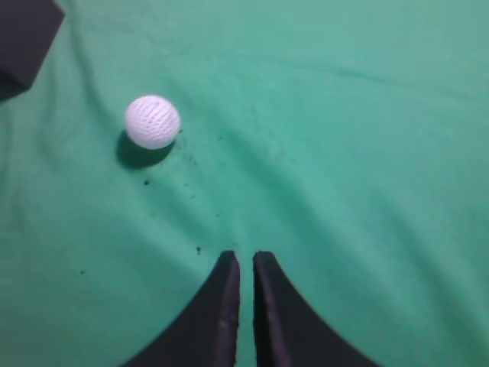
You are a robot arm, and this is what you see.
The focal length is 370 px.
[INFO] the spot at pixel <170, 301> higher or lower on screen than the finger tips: lower
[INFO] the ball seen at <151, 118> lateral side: left
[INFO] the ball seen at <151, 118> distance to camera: 26.8cm
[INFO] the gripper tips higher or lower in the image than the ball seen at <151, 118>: lower
